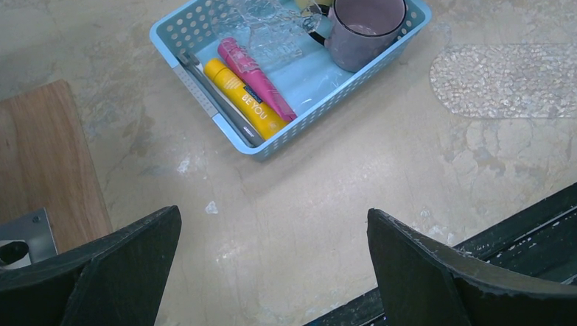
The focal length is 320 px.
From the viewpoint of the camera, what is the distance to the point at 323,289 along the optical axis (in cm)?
39.5

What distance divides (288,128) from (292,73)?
0.14 meters

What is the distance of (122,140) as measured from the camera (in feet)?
1.44

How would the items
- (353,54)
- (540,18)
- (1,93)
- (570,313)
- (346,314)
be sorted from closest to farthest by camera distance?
(570,313), (346,314), (353,54), (1,93), (540,18)

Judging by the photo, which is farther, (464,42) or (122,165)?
(464,42)

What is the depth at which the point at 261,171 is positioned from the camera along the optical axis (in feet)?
1.41

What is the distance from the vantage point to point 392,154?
434mm

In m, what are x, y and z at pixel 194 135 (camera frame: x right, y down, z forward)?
(-0.130, -0.038, 0.441)

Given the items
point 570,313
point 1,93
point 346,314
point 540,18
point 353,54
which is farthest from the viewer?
point 540,18

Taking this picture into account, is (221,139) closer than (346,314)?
No

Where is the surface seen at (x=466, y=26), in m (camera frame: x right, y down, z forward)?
(0.273, -0.209, 0.482)

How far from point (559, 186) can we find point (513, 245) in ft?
0.36

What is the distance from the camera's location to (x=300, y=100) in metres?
0.45

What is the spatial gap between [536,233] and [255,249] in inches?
14.35

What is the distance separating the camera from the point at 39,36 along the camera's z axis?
47.7cm

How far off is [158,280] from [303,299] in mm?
304

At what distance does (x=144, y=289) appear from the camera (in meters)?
0.11

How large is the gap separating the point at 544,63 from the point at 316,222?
0.42m

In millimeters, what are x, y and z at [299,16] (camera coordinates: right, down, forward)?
(15, -201, 434)

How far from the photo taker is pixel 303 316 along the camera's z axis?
15.27 inches

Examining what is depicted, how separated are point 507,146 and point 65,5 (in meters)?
0.69

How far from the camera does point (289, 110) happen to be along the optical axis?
42.6 centimetres

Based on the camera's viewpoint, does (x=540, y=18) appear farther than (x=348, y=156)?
Yes
